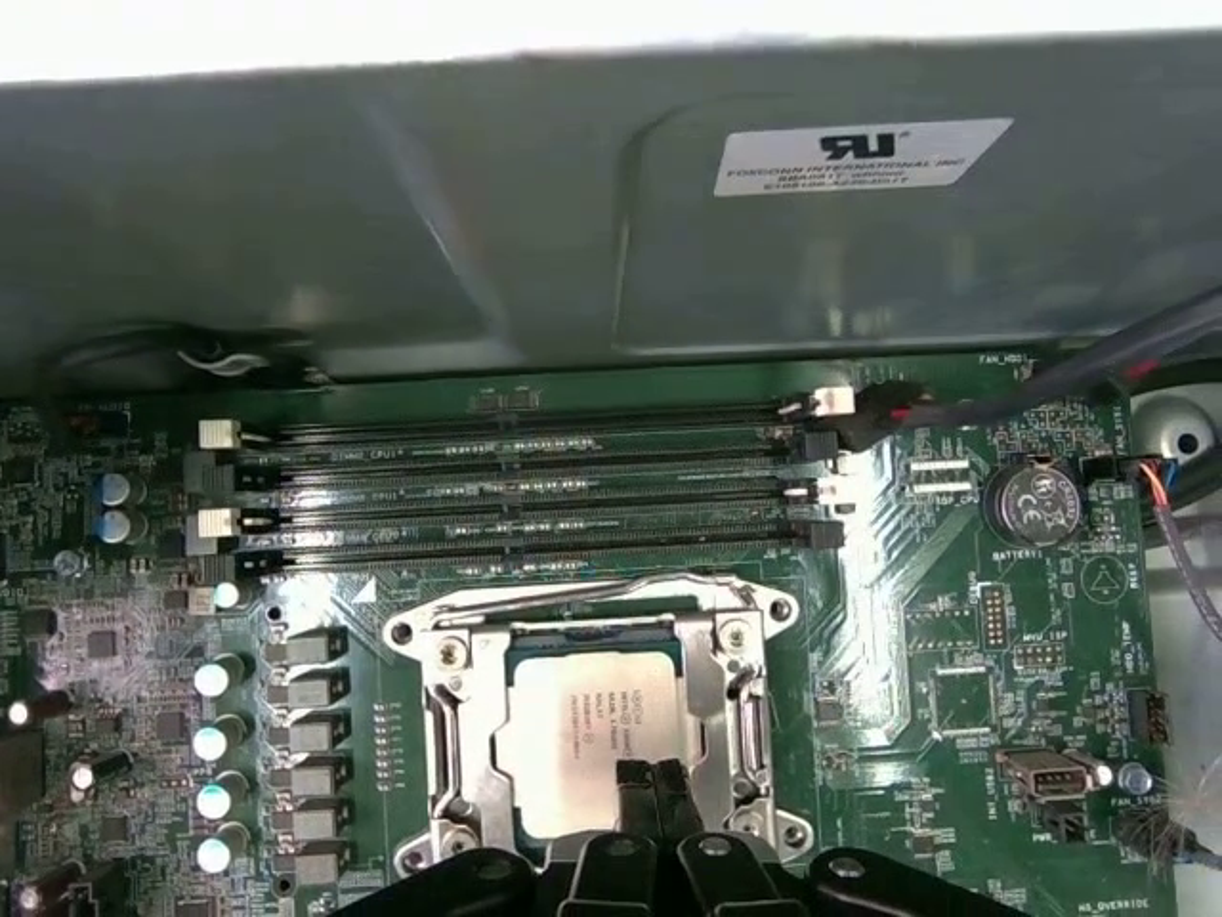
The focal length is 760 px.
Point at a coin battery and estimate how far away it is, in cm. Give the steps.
Pixel: (1032, 501)
Edges: (982, 502), (1081, 502)
Size in the image = 1081 - 982 = 99 px
Physical size ≈ 2.4 cm
Distance = focal length * physical size / size in the image = 760 * 2.4 / 99 = 18.4 cm
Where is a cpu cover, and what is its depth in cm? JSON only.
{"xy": [736, 717], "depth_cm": 18.1}
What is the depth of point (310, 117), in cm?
7.3
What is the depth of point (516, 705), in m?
0.18
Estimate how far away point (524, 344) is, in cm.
17.5
